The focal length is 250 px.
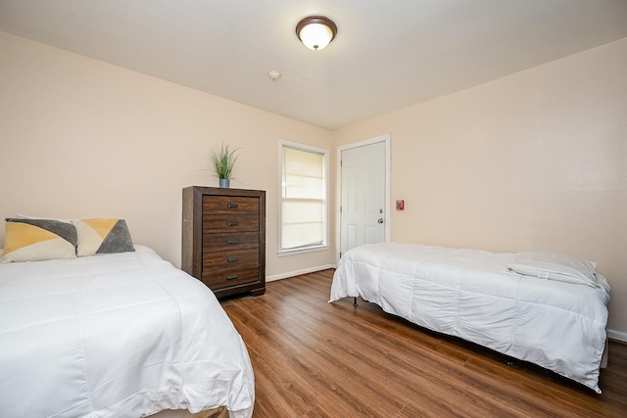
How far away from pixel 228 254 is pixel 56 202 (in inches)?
61.9

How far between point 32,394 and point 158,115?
273cm

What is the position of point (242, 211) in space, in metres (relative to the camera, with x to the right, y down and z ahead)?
(-0.83, 0.03, 2.89)

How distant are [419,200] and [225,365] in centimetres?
304

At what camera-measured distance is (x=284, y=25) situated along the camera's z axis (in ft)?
6.31

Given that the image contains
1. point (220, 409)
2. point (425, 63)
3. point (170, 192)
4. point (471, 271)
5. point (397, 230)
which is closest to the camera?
point (220, 409)

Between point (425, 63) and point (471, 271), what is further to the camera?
point (425, 63)

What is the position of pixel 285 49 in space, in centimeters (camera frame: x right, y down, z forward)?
(-25, -142, 221)

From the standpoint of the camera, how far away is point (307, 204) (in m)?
4.18

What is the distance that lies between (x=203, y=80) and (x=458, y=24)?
8.21 ft

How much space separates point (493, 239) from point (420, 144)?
57.2 inches

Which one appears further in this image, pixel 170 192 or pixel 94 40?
pixel 170 192

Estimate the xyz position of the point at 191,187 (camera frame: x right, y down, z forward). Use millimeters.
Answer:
(-1274, -225, 2594)

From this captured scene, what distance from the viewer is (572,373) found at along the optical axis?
1.46 metres

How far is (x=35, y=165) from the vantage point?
2156 mm

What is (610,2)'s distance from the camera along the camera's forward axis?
1.70 metres

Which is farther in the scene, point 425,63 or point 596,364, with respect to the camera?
point 425,63

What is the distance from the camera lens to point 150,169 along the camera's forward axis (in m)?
2.70

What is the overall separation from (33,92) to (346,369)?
11.1 feet

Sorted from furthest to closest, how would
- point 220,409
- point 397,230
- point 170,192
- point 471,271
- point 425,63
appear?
point 397,230
point 170,192
point 425,63
point 471,271
point 220,409

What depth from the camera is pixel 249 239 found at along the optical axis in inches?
116

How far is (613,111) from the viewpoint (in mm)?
2100

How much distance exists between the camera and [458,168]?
9.87 ft
